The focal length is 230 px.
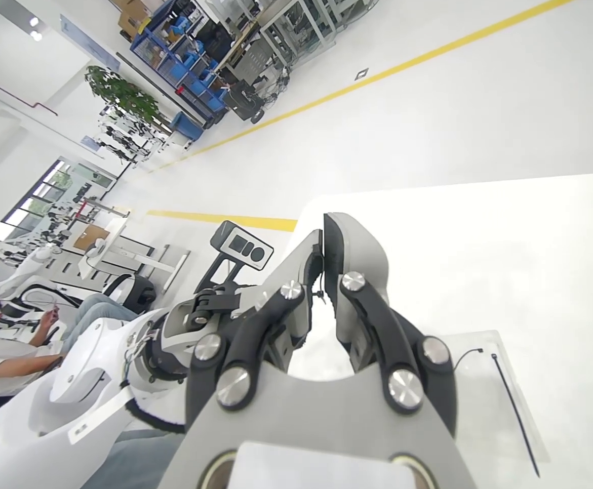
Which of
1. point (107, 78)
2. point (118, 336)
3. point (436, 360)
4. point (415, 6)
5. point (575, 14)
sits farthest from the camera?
point (107, 78)

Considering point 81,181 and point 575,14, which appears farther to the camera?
point 81,181

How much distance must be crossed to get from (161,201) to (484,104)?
4.711m

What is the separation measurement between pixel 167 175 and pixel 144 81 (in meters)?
1.642

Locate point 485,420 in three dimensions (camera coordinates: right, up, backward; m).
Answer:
(0.186, -0.172, -0.216)

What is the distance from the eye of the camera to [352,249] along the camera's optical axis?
9.2cm

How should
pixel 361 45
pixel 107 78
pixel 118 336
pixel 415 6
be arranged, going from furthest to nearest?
pixel 107 78 → pixel 361 45 → pixel 415 6 → pixel 118 336

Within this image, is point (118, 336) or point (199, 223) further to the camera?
point (199, 223)

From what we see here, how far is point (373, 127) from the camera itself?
1587 millimetres

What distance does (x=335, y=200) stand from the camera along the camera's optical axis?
1.658ft

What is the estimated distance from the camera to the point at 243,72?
3.342 m

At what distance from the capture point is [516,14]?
45.27 inches

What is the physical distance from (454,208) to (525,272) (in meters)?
0.122

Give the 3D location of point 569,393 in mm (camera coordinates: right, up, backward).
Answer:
(245, -133, -184)

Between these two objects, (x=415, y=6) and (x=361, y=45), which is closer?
(x=415, y=6)

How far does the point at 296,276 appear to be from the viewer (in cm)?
9.7

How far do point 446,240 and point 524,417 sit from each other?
0.652 feet

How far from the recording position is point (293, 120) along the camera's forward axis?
8.301 feet

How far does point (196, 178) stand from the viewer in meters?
3.756

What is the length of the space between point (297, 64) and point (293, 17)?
0.624 metres

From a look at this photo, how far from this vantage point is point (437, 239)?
12.40 inches

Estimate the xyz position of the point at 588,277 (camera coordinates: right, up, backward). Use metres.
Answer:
(0.297, -0.033, -0.199)

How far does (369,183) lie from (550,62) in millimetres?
1073
